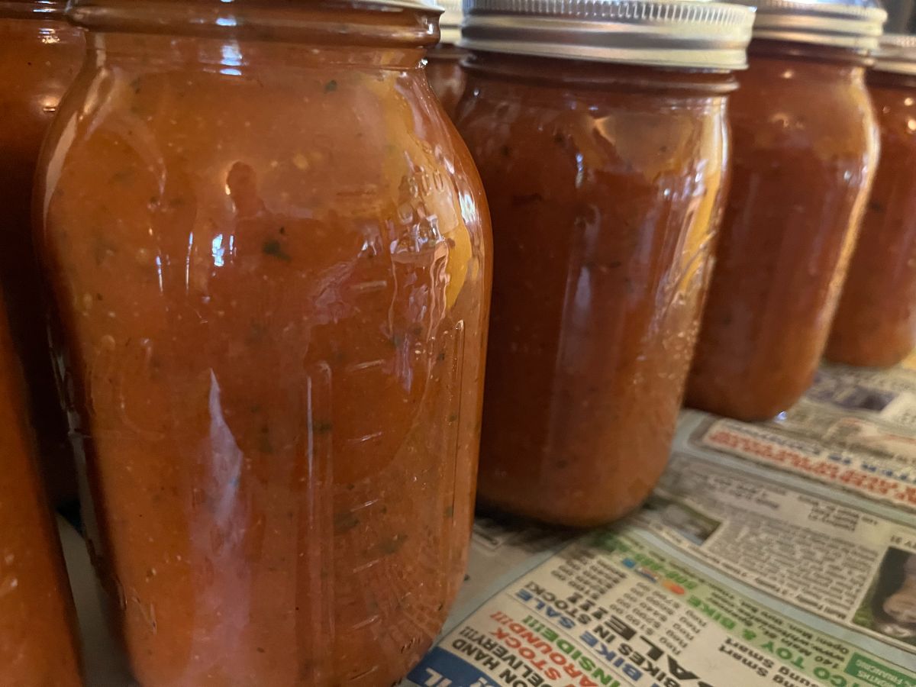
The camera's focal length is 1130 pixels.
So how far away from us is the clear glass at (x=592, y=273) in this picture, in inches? Approximately 14.7 inches.
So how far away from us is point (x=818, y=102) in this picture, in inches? Approximately 17.6 inches.
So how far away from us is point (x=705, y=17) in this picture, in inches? Approximately 13.5 inches.
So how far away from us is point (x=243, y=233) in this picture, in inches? Approximately 10.8 inches.
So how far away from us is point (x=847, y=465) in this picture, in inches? Approximately 18.8 inches.
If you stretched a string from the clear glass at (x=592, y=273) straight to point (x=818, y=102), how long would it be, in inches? Approximately 5.6 inches.
